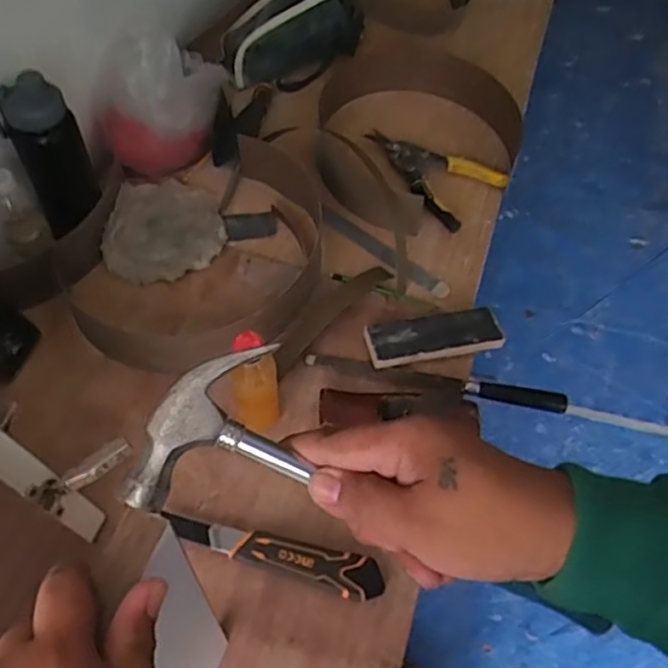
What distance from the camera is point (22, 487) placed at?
62.2 centimetres

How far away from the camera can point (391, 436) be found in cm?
31.5

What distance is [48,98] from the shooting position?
0.76m

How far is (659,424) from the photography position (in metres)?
1.48

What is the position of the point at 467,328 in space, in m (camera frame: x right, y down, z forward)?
(0.176, -0.008, 0.876)

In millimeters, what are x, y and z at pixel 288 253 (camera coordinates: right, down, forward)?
(-67, -117, 965)

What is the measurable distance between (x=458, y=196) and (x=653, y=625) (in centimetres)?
83.7

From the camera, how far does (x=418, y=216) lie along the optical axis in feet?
3.29

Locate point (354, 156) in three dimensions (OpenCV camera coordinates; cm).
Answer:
(3.0, -25.9, 96.9)

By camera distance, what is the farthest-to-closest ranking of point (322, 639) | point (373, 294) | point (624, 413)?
1. point (624, 413)
2. point (373, 294)
3. point (322, 639)

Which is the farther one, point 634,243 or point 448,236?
point 634,243

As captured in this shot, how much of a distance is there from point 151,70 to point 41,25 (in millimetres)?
139

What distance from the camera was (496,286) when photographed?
173.4cm

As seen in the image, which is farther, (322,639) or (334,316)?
(334,316)

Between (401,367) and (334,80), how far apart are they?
0.48 meters

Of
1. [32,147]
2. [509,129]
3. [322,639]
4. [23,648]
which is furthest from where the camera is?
[509,129]

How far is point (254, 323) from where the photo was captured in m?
0.82

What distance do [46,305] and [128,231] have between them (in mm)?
153

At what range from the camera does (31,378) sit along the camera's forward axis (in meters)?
0.85

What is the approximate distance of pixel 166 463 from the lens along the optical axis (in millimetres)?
321

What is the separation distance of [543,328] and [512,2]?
75.1cm

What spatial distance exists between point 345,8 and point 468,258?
50.5cm
